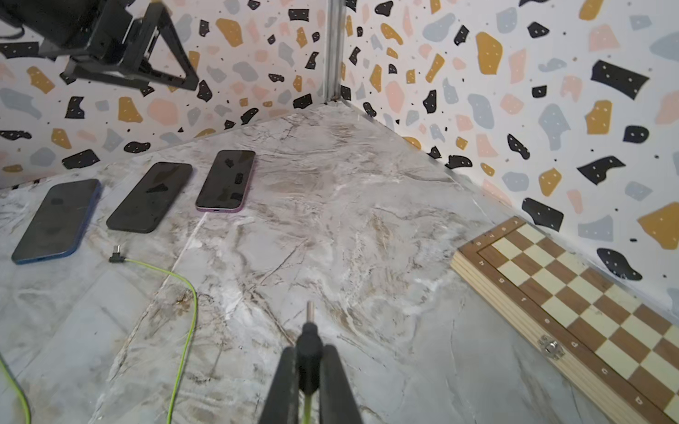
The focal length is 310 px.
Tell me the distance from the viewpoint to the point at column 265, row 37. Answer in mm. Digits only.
638

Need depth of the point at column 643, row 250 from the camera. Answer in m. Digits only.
0.426

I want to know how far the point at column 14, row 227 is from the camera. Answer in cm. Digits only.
39.6

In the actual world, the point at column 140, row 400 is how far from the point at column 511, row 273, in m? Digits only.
0.400

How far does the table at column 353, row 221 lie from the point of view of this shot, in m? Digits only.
0.461

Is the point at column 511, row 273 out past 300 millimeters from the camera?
yes

